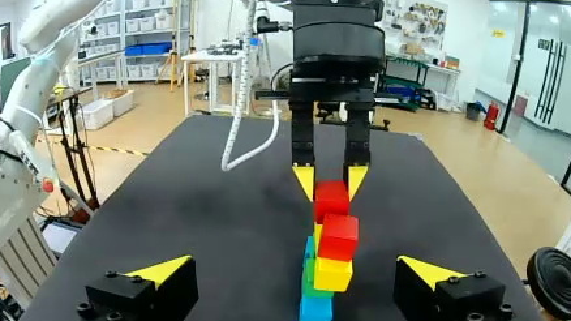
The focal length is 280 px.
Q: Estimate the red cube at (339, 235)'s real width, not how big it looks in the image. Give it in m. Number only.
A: 0.031
